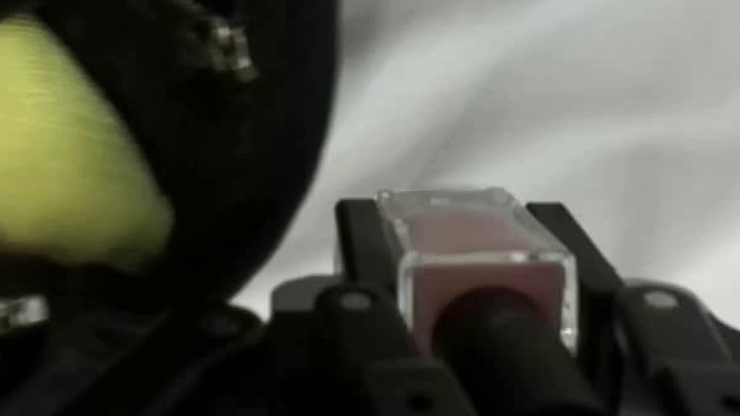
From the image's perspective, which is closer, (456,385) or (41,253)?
(456,385)

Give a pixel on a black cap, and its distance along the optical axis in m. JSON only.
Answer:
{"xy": [515, 358], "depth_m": 0.124}

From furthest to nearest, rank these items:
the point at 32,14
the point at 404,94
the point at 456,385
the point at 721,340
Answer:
1. the point at 404,94
2. the point at 32,14
3. the point at 721,340
4. the point at 456,385

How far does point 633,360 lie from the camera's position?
121mm

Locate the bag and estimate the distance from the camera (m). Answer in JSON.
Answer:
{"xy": [248, 167], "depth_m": 0.229}

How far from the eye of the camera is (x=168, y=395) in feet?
0.34

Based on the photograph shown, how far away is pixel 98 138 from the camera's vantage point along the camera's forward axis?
0.807 ft

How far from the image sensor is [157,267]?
25.2 centimetres

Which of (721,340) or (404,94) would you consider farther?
(404,94)

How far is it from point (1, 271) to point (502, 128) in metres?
0.16

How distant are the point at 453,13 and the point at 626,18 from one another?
2.06 inches

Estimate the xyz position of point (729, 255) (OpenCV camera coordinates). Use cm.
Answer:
(11.9, 1.5, 31.9)

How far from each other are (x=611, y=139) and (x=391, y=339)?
19.8 cm

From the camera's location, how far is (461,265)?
0.14m

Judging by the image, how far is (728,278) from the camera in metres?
0.32

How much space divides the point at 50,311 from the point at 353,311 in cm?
9.7

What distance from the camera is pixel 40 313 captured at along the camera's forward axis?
0.632 ft

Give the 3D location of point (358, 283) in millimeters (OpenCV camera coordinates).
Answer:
(-2, 11, 133)

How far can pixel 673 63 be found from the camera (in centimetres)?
28.9
